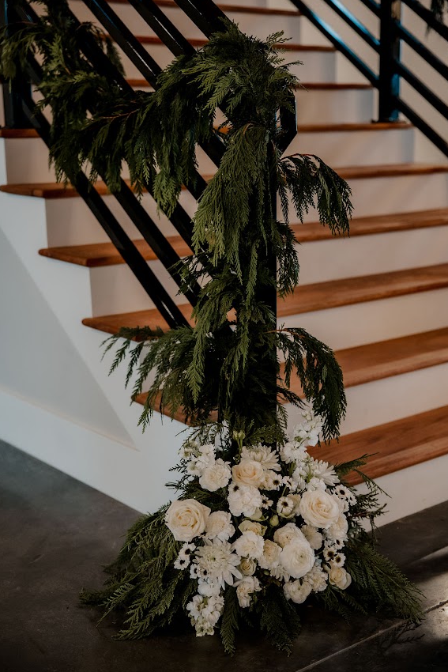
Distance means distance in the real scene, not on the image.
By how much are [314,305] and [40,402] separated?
1118 millimetres

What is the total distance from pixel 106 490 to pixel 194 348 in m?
1.05

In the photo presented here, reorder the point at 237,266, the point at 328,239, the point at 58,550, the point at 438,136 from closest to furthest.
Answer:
the point at 237,266, the point at 58,550, the point at 328,239, the point at 438,136

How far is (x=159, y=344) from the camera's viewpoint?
2098 millimetres

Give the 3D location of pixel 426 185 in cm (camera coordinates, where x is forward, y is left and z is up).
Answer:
(352, -81, 60)

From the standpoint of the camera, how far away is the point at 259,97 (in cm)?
189

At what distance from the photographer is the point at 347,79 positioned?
4708 mm

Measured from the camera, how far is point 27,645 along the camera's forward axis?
77.9 inches

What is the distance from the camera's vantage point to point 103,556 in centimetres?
241

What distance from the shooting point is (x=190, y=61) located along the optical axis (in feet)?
6.41

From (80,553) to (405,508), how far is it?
93cm

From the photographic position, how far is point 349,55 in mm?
3853

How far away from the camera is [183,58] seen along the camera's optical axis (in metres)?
1.99

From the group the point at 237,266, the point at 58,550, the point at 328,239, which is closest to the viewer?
the point at 237,266

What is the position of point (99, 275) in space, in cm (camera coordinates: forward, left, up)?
(267, 38, 18)

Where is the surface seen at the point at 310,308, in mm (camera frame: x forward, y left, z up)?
(2619, -256, 81)

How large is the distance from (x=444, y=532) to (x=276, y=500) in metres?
0.64

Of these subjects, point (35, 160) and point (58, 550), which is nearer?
point (58, 550)

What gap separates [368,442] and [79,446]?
3.24 feet

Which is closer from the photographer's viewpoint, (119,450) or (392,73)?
(119,450)

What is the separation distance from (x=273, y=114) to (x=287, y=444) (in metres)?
0.75

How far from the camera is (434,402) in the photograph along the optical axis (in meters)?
2.82

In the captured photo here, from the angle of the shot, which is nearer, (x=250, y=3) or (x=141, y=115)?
(x=141, y=115)
